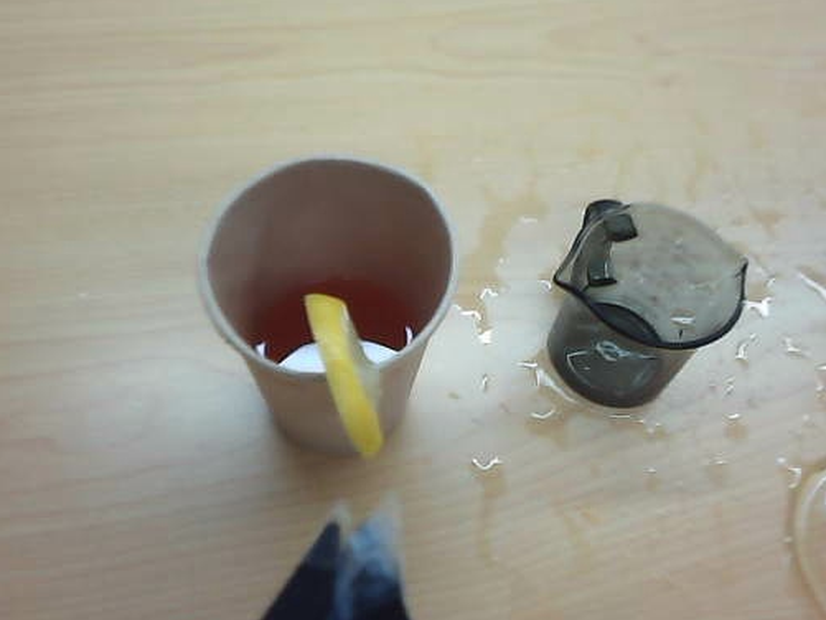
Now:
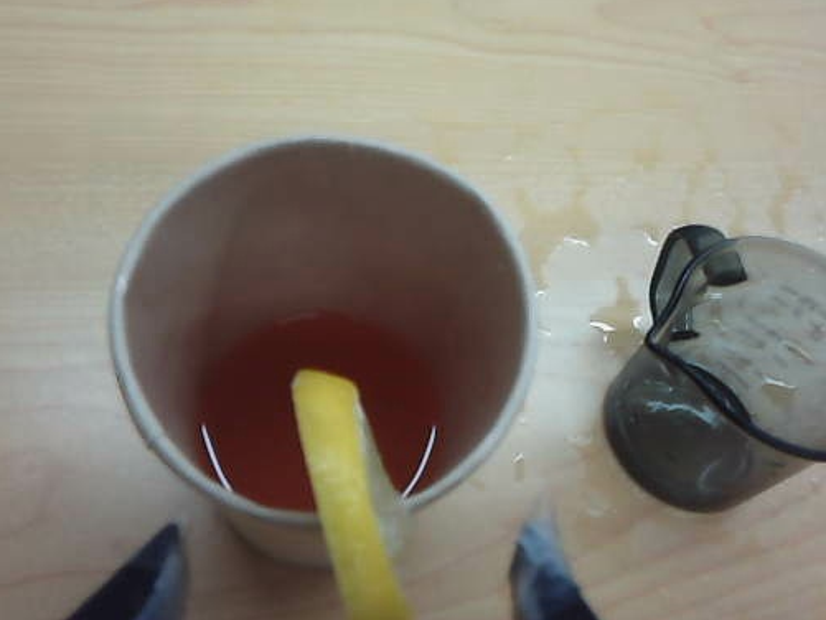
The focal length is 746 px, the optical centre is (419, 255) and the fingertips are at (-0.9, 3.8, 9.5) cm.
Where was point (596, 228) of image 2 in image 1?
[545, 209]
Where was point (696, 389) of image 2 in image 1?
[590, 311]
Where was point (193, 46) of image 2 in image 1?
[231, 92]
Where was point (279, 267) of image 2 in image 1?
[301, 245]
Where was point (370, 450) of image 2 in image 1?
[351, 332]
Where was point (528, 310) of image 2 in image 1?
[453, 256]
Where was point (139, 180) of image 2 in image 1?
[198, 196]
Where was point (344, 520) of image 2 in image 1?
[334, 361]
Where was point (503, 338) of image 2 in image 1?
[444, 277]
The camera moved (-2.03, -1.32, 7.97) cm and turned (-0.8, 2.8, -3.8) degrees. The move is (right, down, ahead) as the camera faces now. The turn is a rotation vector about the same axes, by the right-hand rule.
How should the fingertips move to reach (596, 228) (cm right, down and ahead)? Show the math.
Same point in image 1: (545, 209)
Lens distortion: small
Corrected for the turn = (545, 209) rotated by (0.8, -2.8, 3.8) degrees = (511, 206)
Parallax in x = 511 - 596 = -85 px
Pixels from centre = 511 - 419 = 92 px
Depth = (focal length · move right - pixels from centre · move ahead) / parallax = (746 · (-2.03) - 92 · 7.97) / (-85) = (-1514.38 - 733.24) / (-85) = -2247.62 / (-85) = 26.4 cm
Right of the camera = (x - centre x) · depth / focal length = (596 - 419) · 26.4 / 746 = 6.3 cm
Down from the camera = (y - centre y) · depth / focal length = (228 - 255) · 26.4 / 746 = -1.0 cm
From the fingertips = (right, down, depth) - fingertips = (6.3, -1.0, 26.4) - (-0.9, 3.8, 9.5) = (7.2, -4.8, 16.9) cm
Would the fingertips close on that exact spot? no
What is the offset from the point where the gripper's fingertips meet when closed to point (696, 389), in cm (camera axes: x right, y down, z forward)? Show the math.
Same point in image 1: (590, 311)
Lens distortion: small
Corrected for the turn = (590, 311) rotated by (0.8, -2.8, 3.8) degrees = (548, 310)
Parallax in x = 548 - 696 = -148 px
Pixels from centre = 548 - 419 = 129 px
Depth = (focal length · move right - pixels from centre · move ahead) / parallax = (746 · (-2.03) - 129 · 7.97) / (-148) = (-1514.38 - 1028.13) / (-148) = -2542.51 / (-148) = 17.2 cm
Right of the camera = (x - centre x) · depth / focal length = (696 - 419) · 17.2 / 746 = 6.4 cm
Down from the camera = (y - centre y) · depth / focal length = (389 - 255) · 17.2 / 746 = 3.1 cm
From the fingertips = (right, down, depth) - fingertips = (6.4, 3.1, 17.2) - (-0.9, 3.8, 9.5) = (7.3, -0.7, 7.7) cm
Would the fingertips close on that exact spot? no
